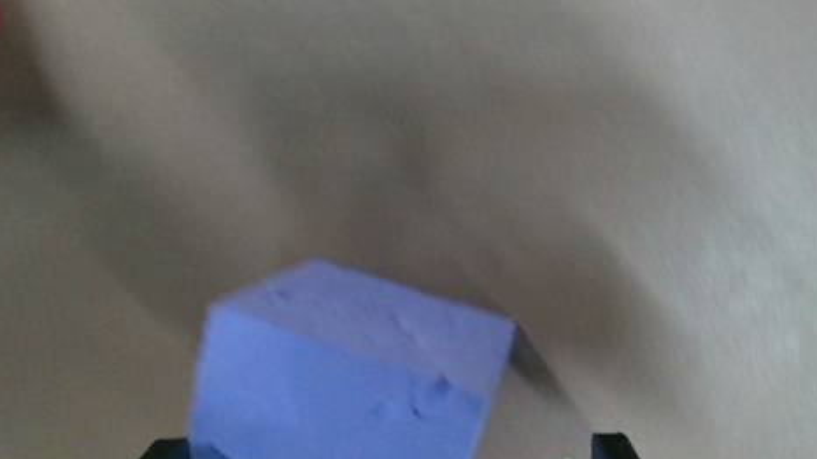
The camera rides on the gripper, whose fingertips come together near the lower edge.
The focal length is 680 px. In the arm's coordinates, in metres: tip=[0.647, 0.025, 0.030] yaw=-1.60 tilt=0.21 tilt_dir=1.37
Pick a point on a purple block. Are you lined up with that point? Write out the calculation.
Purple block: at (346, 447)
Going straight down, the gripper lands at: (394, 443)
Error right in the picture ≈ -0.001 m
Error up in the picture ≈ 0.012 m
Picture right, in the arm's axes = (cos(yaw), sin(yaw)) = (cos(-1.60), sin(-1.60)) = (-0.029, -1.000)
Picture up, in the arm's axes = (-sin(yaw), cos(yaw)) = (1.000, -0.029)
Move = error right · picture right + error up · picture up = -0.001 · (-0.029, -1.000) + 0.012 · (1.000, -0.029) = (0.012, 0.001) m
New position = tip + move = (0.647, 0.025) + (0.012, 0.001) = (0.659, 0.026) m
Distance to move = √(0.012² + 0.001²) = 0.012 m
Lined up (within 0.02 m)? 0.012 < 0.02, so yes
